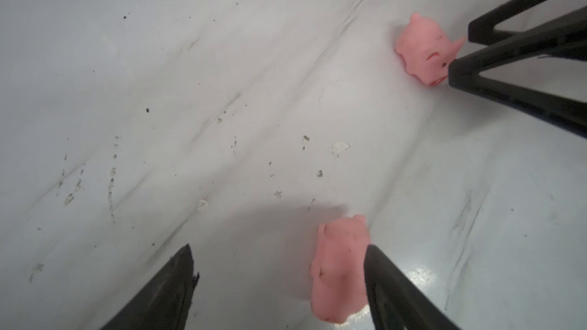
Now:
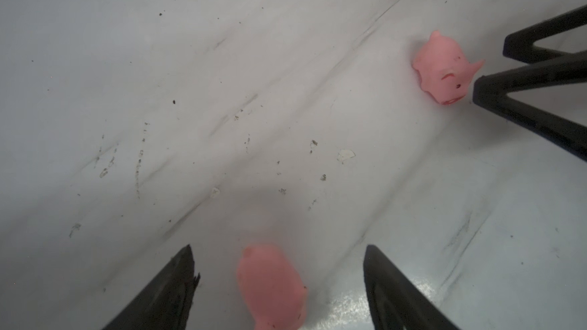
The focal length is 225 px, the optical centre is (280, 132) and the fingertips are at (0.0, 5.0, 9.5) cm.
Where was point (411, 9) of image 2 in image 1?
out of view
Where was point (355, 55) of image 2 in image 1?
[338, 44]
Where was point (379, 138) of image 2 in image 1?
[372, 126]
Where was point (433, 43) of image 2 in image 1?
[414, 25]
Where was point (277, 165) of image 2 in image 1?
[269, 166]
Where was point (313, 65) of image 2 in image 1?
[296, 58]
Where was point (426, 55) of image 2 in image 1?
[409, 38]
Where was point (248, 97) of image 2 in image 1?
[230, 97]
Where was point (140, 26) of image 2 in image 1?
[101, 32]
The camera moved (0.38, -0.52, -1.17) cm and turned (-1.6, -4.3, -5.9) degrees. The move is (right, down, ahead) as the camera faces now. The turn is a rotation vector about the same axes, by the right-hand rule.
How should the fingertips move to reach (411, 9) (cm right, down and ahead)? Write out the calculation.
Match in image 1: out of view, so can't triangulate
Depth by eye ≈ 19.8 cm
Right of the camera ≈ 11.6 cm
Down from the camera ≈ -10.2 cm
Offset = (right, down, depth) - fingertips = (11.6, -10.2, 19.8) - (0.0, 5.0, 9.5) = (11.6, -15.2, 10.3) cm
Between the fingers? no
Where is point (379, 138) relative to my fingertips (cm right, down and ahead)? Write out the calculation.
Match in image 1: (372, 126)
Lens distortion: small
Corrected for the turn = (372, 126) rotated by (1.6, 4.3, 5.9) degrees = (393, 130)
Shift in x = 393 - 379 = 14 px
Pixels from centre = 393 - 280 = 113 px
Depth = (focal length × move right - pixels from centre × move ahead) / shift = (225 × 0.38 - 113 × (-1.17)) / 14 = (85.5 - (-132.21)) / 14 = 217.71 / 14 = 15.6 cm
Right of the camera = (x - centre x) × depth / focal length = (379 - 280) × 15.6 / 225 = 6.9 cm
Down from the camera = (y - centre y) × depth / focal length = (138 - 132) × 15.6 / 225 = 0.4 cm
Offset = (right, down, depth) - fingertips = (6.9, 0.4, 15.6) - (0.0, 5.0, 9.5) = (6.9, -4.6, 6.1) cm
Between the fingers? no
